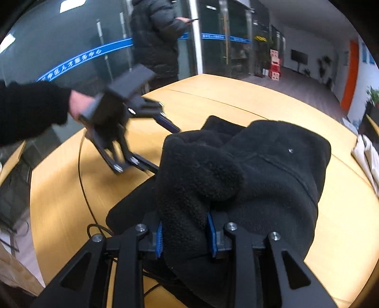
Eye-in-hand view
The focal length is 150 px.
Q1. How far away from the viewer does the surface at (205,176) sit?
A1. 9.1 centimetres.

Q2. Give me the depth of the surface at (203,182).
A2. 9.0 centimetres.

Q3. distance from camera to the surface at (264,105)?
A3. 60.2 centimetres.

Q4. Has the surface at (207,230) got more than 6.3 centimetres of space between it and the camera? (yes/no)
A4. Yes.

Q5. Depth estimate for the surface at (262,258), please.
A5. 6.4 centimetres.

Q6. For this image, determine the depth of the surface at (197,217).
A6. 9.1 centimetres.

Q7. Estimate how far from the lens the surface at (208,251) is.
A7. 8.5 centimetres.

